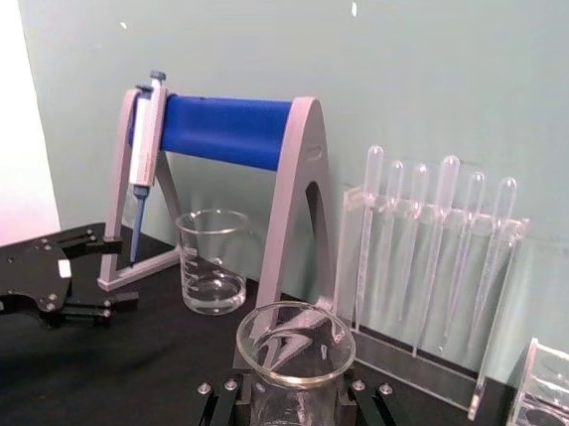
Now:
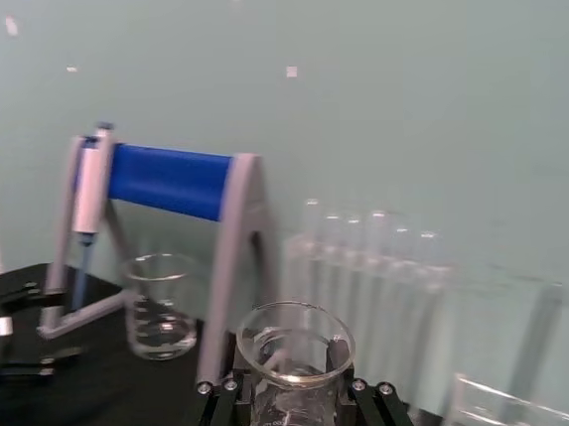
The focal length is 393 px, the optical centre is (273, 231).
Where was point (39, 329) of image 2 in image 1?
[98, 280]
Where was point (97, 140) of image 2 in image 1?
[151, 91]
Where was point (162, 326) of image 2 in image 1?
[213, 282]
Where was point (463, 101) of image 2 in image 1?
[562, 26]
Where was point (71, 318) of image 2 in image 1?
[127, 272]
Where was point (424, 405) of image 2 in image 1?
[489, 371]
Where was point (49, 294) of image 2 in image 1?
[106, 241]
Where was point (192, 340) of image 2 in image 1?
[241, 298]
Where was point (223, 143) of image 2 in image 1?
[279, 93]
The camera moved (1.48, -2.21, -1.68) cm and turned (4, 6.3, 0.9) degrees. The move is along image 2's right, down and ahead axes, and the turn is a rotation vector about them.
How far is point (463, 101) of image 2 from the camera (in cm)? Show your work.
Same point in image 1: (562, 26)
Lens distortion: small
With the camera's turn undone = (562, 26) rotated by (-4, -6.3, -0.9) degrees = (490, 68)
Shift in y = 68 - 101 = -33 px
Pixels from centre = 68 - 231 = -163 px
Depth = (focal length * move down - pixels from centre * move ahead) / shift = (393 * (-2.21) - (-163) * (-1.68)) / (-33) = (-868.53 - 273.84) / (-33) = -1142.37 / (-33) = 34.6 cm
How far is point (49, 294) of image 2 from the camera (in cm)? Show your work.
Same point in image 1: (106, 241)
Lens distortion: small
With the camera's turn undone = (106, 241) rotated by (-4, -6.3, -0.9) degrees = (52, 273)
Shift in y = 273 - 294 = -21 px
Pixels from centre = 273 - 231 = 42 px
Depth = (focal length * move down - pixels from centre * move ahead) / shift = (393 * (-2.21) - 42 * (-1.68)) / (-21) = (-868.53 - (-70.56)) / (-21) = -797.97 / (-21) = 38.0 cm
